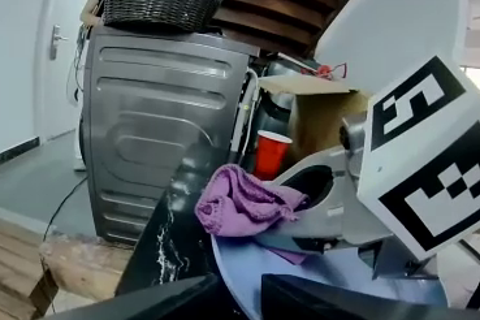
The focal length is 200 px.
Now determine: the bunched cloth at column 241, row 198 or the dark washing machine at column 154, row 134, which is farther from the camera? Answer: dark washing machine
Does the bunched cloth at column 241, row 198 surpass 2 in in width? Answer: yes
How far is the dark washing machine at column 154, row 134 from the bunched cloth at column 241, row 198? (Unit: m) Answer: 0.56
